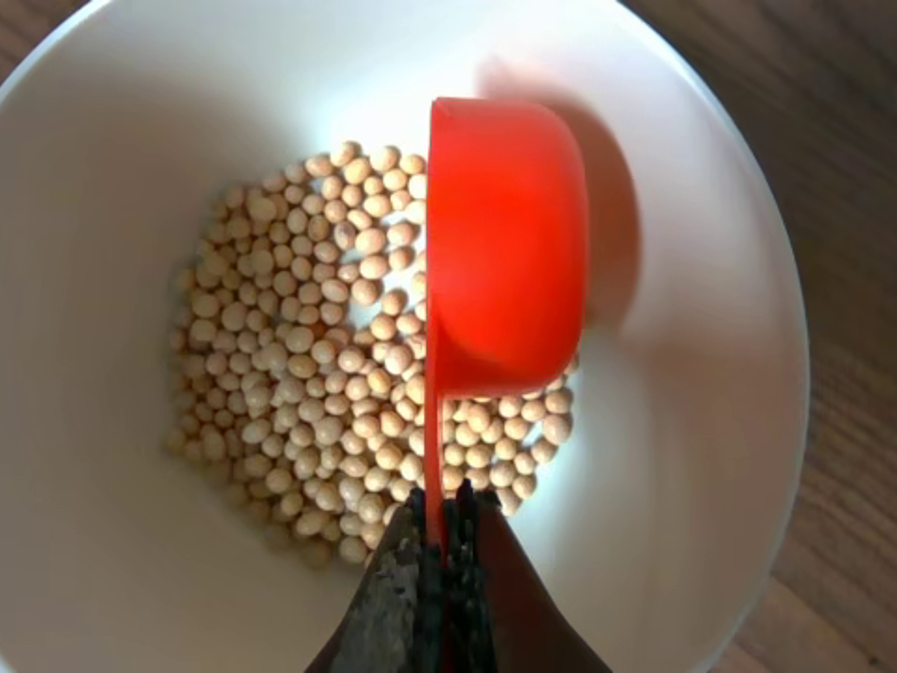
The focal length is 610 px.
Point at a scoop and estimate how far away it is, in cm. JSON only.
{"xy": [507, 202], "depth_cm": 10.5}
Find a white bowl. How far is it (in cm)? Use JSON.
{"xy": [109, 572], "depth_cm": 13.6}
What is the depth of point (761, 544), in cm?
10.2
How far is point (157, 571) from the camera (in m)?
0.145
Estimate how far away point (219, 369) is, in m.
0.168
